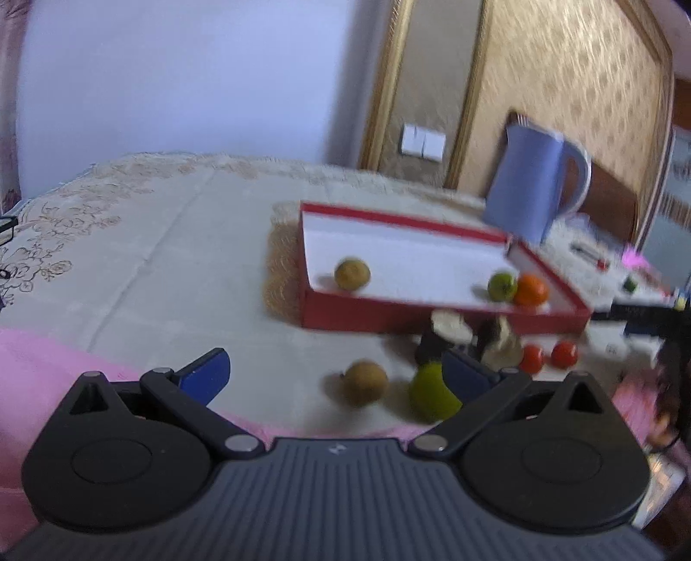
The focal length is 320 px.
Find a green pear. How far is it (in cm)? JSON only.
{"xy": [431, 393], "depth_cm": 16.4}
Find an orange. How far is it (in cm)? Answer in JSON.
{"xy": [531, 289], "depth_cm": 30.1}
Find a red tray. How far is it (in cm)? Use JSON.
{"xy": [374, 312], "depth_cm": 22.3}
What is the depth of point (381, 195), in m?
0.604
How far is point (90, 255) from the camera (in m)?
0.248
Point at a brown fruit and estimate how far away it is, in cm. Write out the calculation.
Position in the image: (352, 273)
Edges: (333, 275), (370, 275)
Size in pixels = 370 - 333 = 37 px
Real size ≈ 3.1 cm
Distance = focal length · real size / size in pixels = 320 · 3.1 / 37 = 26.8 cm
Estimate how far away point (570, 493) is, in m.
0.035
